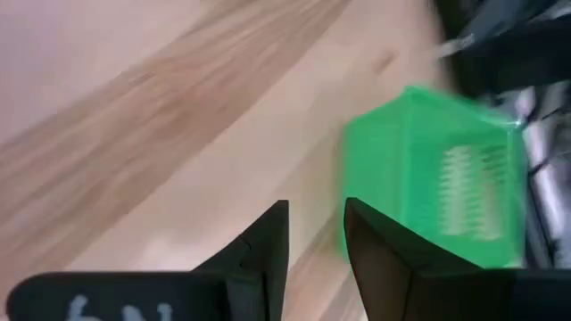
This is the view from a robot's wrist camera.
(1) Estimate the extra distance from the camera to the spot at (x=456, y=55) compared with the basket located at (x=436, y=178).
Solution: 4.9cm.
(2) depth from camera for the spot at (x=156, y=75)
Solution: 13.1cm.
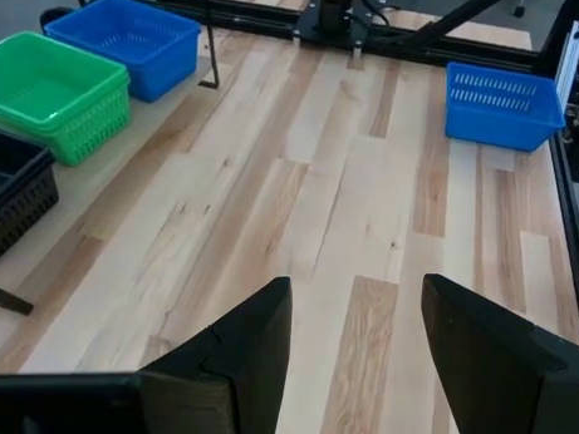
(3) depth from camera for the spot at (x=135, y=359)
Solution: 36.8cm.
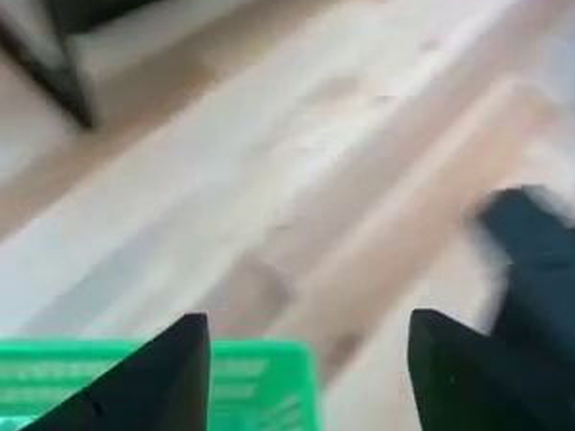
(4) depth from camera for the spot at (x=510, y=234)
Solution: 17.7cm.
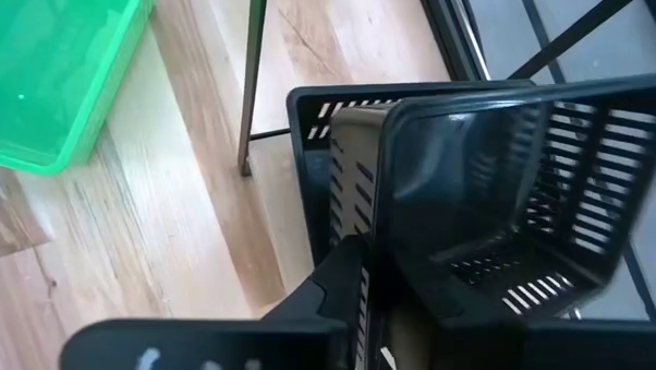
(5) depth from camera for the spot at (x=352, y=274)
Solution: 7.6cm.
